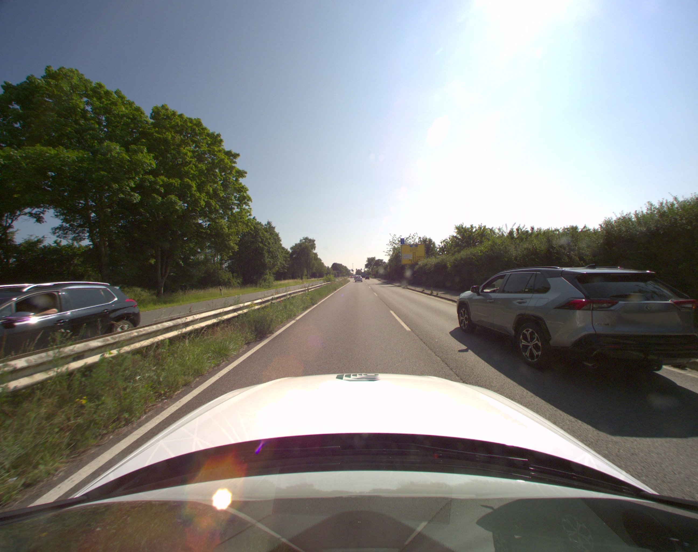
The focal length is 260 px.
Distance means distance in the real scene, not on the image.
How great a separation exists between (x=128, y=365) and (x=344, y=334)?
14.9 feet

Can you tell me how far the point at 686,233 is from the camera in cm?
669

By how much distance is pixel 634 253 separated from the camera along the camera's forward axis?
25.3 ft

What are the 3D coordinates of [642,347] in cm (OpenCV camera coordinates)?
(309, 77, 280)

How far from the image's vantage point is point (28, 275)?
22273 millimetres

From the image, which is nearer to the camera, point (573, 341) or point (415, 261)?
point (573, 341)

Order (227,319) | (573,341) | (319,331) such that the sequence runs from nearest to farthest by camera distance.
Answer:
(573,341)
(227,319)
(319,331)

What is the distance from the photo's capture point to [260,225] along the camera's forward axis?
43794 millimetres

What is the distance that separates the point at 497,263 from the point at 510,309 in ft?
39.7

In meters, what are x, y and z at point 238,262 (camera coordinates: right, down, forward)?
(-18.46, -1.94, 41.64)

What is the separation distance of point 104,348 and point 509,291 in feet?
22.8

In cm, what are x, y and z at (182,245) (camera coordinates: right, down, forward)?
(-1486, -244, 2262)

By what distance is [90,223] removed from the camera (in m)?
20.3

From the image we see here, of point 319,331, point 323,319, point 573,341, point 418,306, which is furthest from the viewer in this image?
point 418,306

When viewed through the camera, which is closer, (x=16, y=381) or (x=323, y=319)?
(x=16, y=381)

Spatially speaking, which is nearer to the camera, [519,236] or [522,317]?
[522,317]

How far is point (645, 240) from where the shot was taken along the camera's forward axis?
7.48 meters

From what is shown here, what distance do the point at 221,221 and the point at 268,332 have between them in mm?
26565

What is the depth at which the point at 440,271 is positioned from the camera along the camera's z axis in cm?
2516

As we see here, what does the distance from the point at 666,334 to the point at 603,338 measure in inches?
19.8

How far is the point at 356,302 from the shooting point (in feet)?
49.2

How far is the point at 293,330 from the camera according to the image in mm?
7415

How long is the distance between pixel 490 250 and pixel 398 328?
36.6 ft
